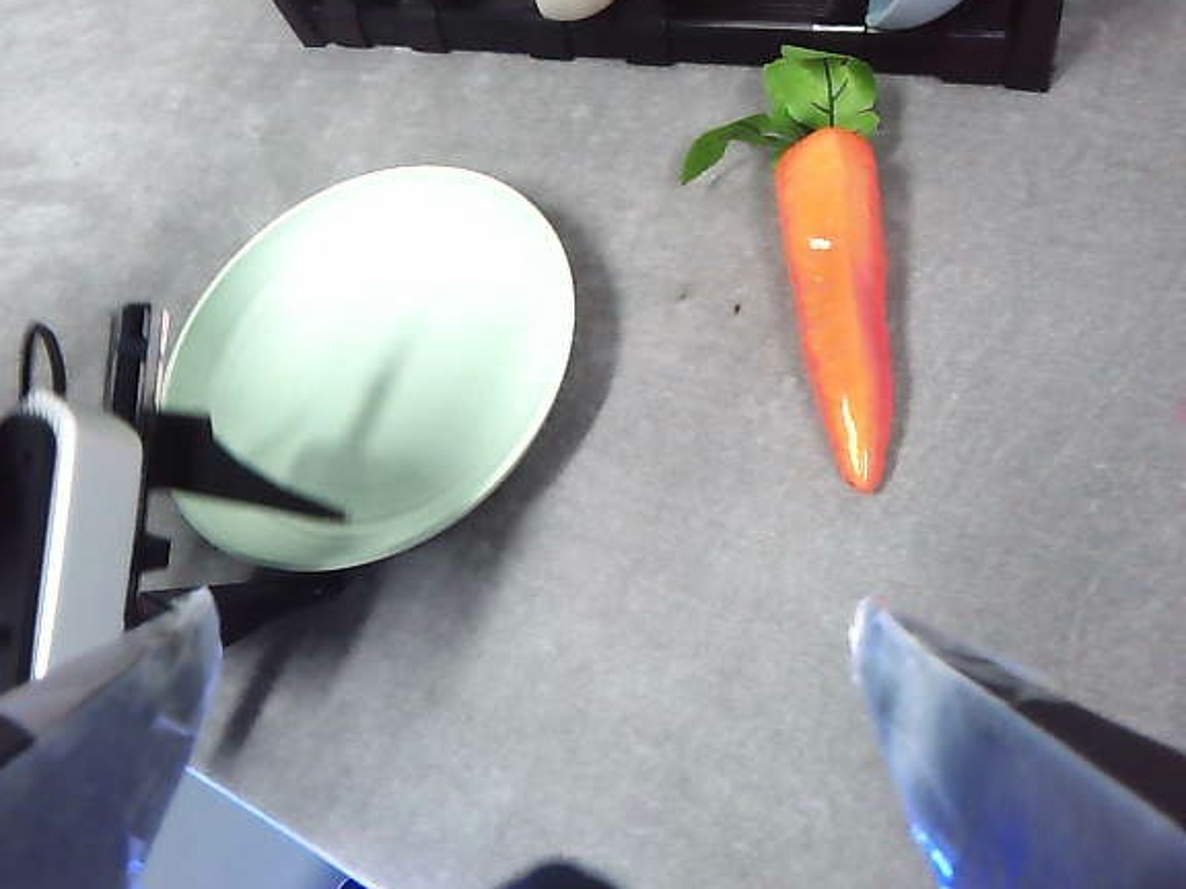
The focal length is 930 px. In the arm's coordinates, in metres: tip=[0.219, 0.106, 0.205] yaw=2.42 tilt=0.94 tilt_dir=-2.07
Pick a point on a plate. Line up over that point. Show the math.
Plate: at (386, 348)
Spot straight below the gripper: (715, 828)
Offset right in the image ≈ -0.132 m
Offset up in the image ≈ 0.209 m
Image right, in the arm's axes = (cos(yaw), sin(yaw)) = (cos(2.42), sin(2.42)) = (-0.751, 0.661)
Image up, in the arm's axes = (-sin(yaw), cos(yaw)) = (-0.661, -0.751)
Move = offset right × image right + offset up × image up = -0.132 × (-0.751, 0.661) + 0.209 × (-0.661, -0.751) = (-0.039, -0.244) m
New position = tip + move = (0.219, 0.106) + (-0.039, -0.244) = (0.180, -0.138) m
Distance to move = √((-0.039)² + (-0.244)²) = 0.247 m
Already lined up (within 0.02 m)? 0.247 ≥ 0.02, so no
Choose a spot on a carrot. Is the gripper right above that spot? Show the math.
Carrot: at (836, 295)
Spot straight below the gripper: (715, 828)
Offset right in the image ≈ 0.062 m
Offset up in the image ≈ 0.168 m
Image right, in the arm's axes = (cos(yaw), sin(yaw)) = (cos(2.42), sin(2.42)) = (-0.751, 0.661)
Image up, in the arm's axes = (-sin(yaw), cos(yaw)) = (-0.661, -0.751)
Move = offset right × image right + offset up × image up = 0.062 × (-0.751, 0.661) + 0.168 × (-0.661, -0.751) = (-0.158, -0.085) m
New position = tip + move = (0.219, 0.106) + (-0.158, -0.085) = (0.061, 0.021) m
Distance to move = √((-0.158)² + (-0.085)²) = 0.179 m
Lined up (within 0.02 m)? 0.179 ≥ 0.02, so no
